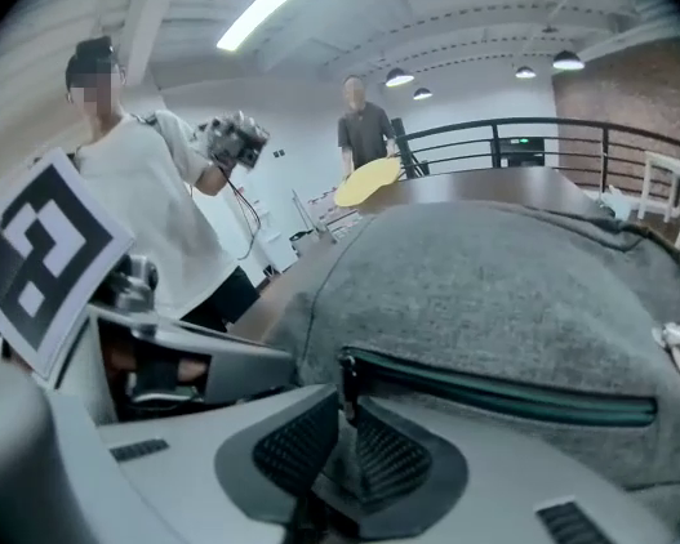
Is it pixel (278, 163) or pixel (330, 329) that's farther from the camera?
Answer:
Pixel (278, 163)
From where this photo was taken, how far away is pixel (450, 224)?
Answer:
0.138 m
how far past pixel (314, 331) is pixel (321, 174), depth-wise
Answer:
3.065 m
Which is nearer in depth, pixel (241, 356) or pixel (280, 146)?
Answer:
Pixel (241, 356)
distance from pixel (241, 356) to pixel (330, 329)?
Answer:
0.055 m
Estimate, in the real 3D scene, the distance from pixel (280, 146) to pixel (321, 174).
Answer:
0.820 m
